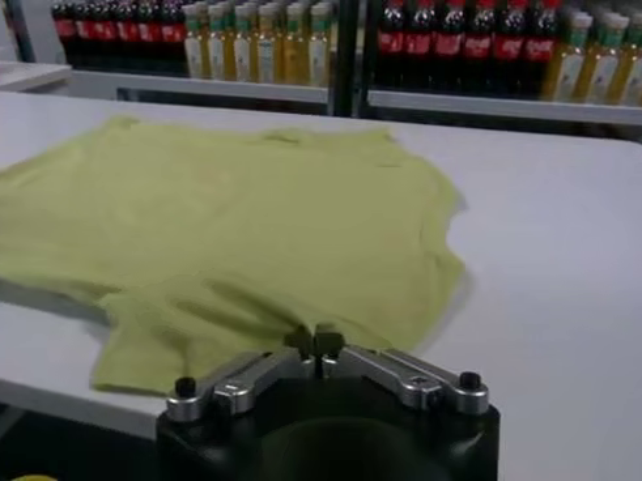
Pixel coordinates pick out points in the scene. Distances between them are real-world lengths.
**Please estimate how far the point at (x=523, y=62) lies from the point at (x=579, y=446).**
Roughly 42.2 in in a straight line.

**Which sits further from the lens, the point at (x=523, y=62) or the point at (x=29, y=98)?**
The point at (x=523, y=62), I'd say.

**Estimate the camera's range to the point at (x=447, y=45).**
43.3 in, roughly.

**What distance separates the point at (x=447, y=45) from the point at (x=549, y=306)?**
It comes to 37.1 in.

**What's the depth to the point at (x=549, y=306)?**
Somewhere near 13.4 in.

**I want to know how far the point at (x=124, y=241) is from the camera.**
About 14.7 in.

